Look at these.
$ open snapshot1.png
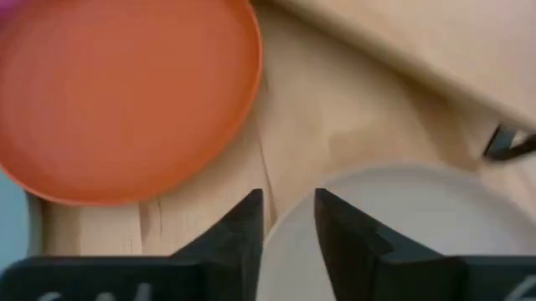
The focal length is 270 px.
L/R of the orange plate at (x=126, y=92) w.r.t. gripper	Left
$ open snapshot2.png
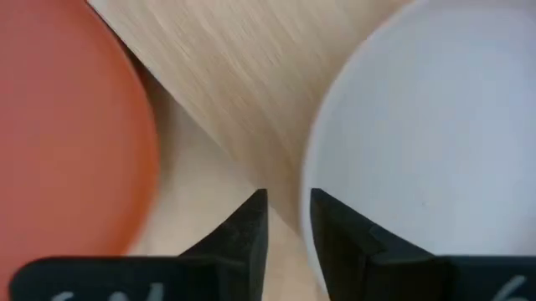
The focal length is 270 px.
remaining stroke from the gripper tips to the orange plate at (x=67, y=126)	2 in
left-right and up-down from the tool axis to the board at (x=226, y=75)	1 in left, 2 in up
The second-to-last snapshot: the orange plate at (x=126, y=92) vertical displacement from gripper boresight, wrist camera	1 in up
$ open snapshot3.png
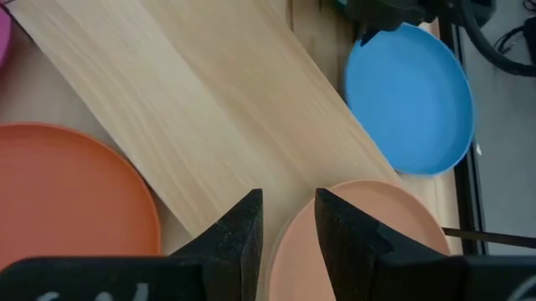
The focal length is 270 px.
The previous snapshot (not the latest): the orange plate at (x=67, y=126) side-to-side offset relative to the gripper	5 in left
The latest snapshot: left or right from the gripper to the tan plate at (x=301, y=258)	Right
